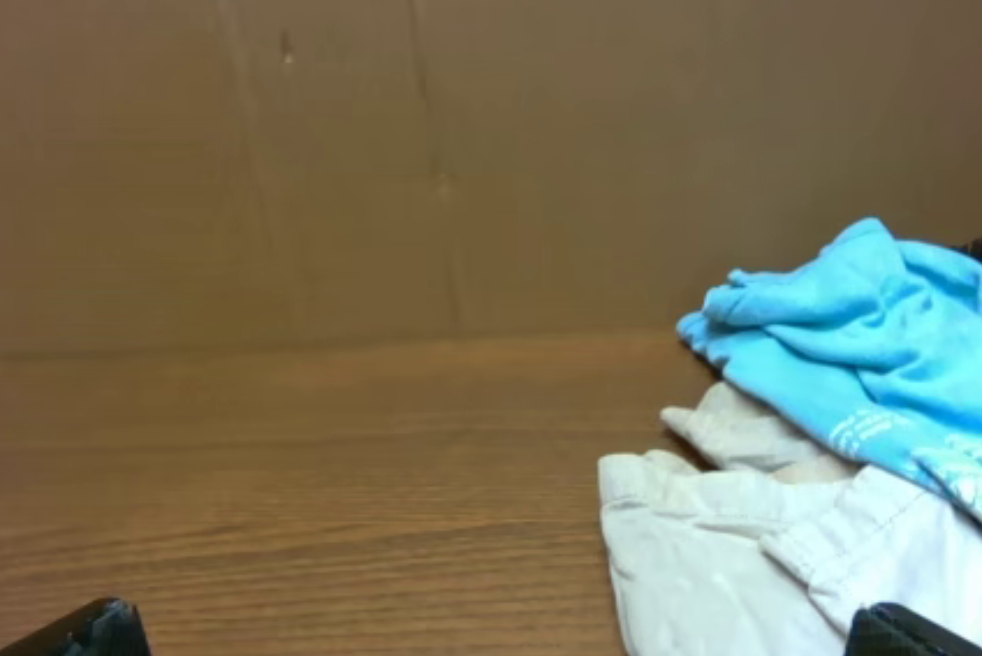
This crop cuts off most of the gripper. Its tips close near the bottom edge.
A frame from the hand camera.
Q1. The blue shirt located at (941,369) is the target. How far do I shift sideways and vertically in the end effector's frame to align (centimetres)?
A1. Right 22.7 cm, down 8.9 cm.

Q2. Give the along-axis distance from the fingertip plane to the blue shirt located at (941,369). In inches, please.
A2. 10.9 in.

